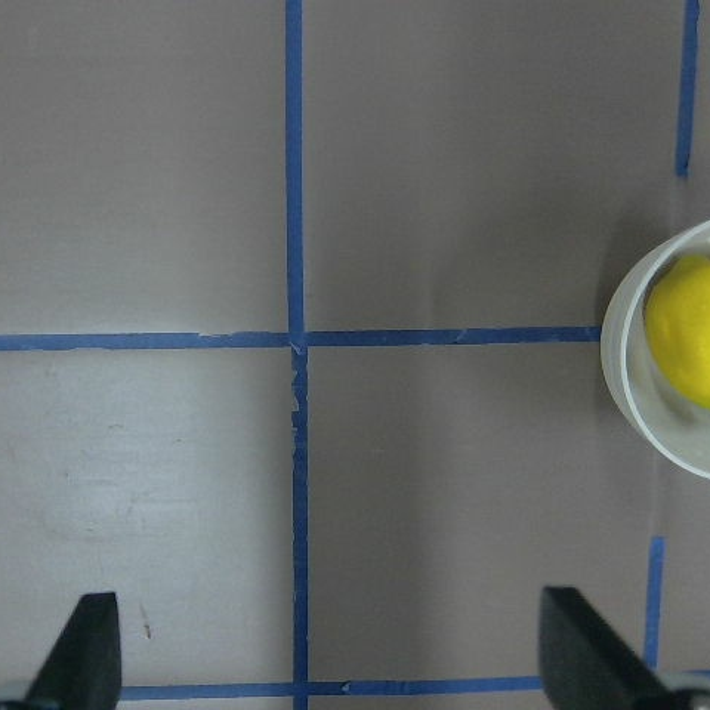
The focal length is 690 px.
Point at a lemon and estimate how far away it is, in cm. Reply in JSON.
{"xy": [692, 306], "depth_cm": 39.1}
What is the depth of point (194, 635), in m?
0.459
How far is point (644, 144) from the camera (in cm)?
42.7
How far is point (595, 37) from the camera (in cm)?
41.8
